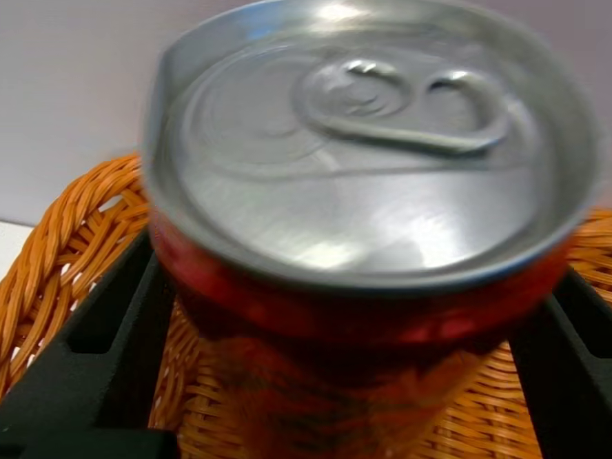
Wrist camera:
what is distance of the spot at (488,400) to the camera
That's 18.4 centimetres.

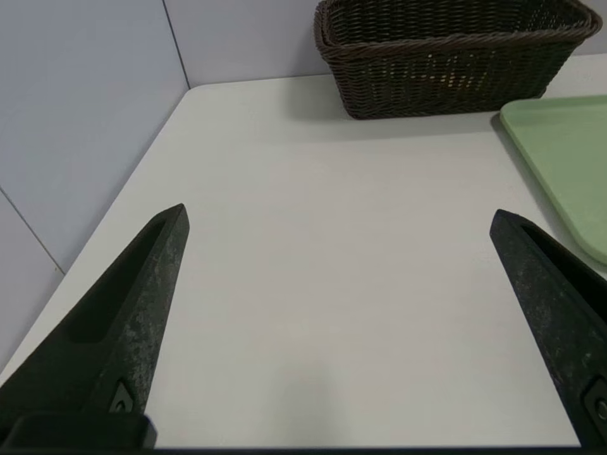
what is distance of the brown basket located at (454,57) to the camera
That's 42.5 centimetres.

